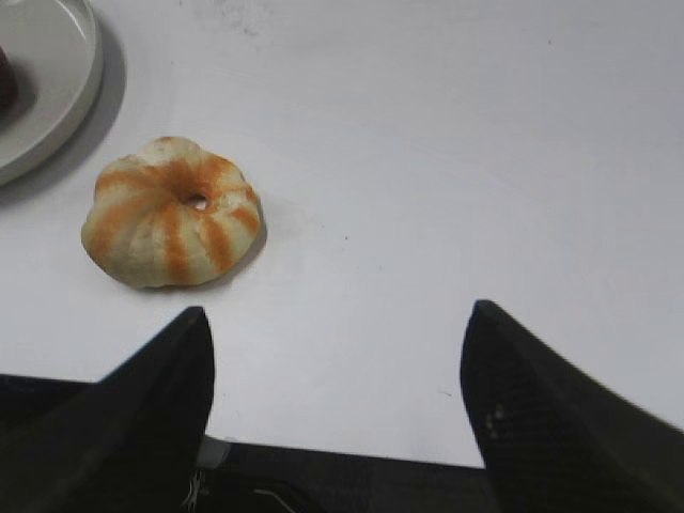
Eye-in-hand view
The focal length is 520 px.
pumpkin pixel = (170, 224)
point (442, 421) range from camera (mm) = 294
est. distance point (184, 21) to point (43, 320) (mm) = 247
